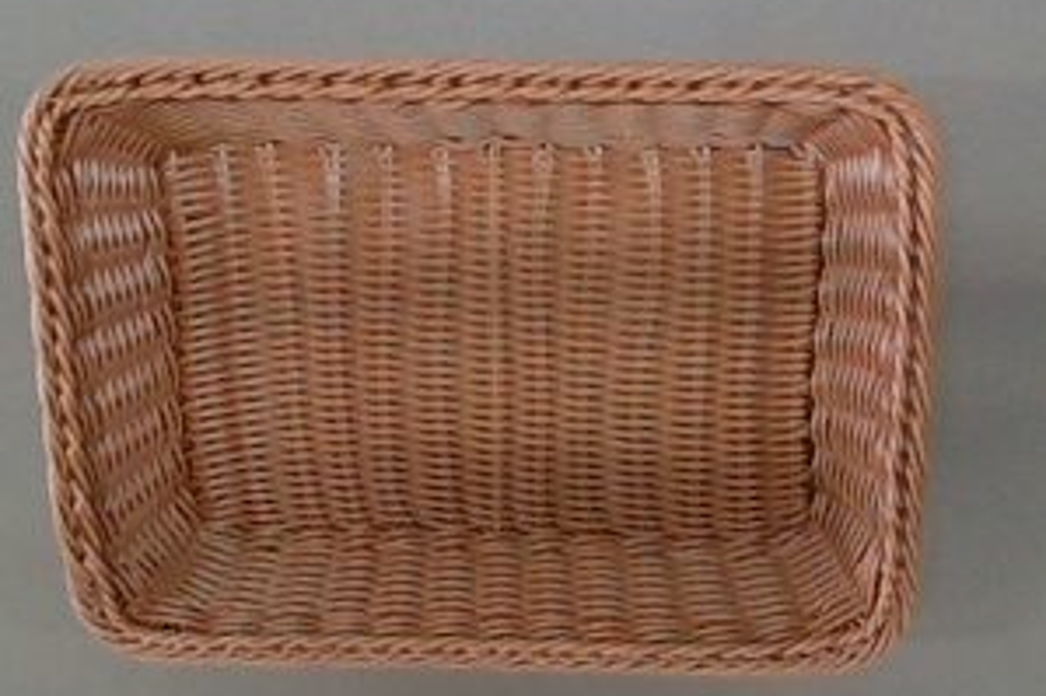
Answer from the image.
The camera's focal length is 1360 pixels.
What is the real-world size of the brown basket @ (453, 361) at its longest?
A. 74.9 centimeters
B. 33.6 centimeters
C. 22.5 centimeters
D. 50.2 centimeters
B. 33.6 centimeters

The brown basket @ (453, 361) is how far from the camera?
A. 57.7 centimeters
B. 125.0 centimeters
A. 57.7 centimeters

How wide is the brown basket @ (453, 361) from the gripper's point of view?
A. 23.7 centimeters
B. 71.7 centimeters
C. 41.2 centimeters
A. 23.7 centimeters

